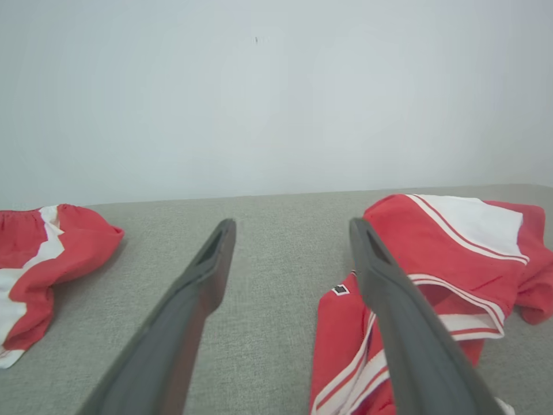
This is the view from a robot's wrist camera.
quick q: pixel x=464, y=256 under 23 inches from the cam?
yes
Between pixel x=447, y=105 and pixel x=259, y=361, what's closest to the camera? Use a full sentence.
In this photo, of pixel x=447, y=105 and pixel x=259, y=361, the one closer to the camera is pixel x=259, y=361.
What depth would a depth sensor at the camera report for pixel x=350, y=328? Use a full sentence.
As far as I can tell, pixel x=350, y=328 is 8.2 inches from the camera.
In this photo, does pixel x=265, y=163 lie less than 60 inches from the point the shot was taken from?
yes
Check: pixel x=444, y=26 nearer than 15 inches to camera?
no
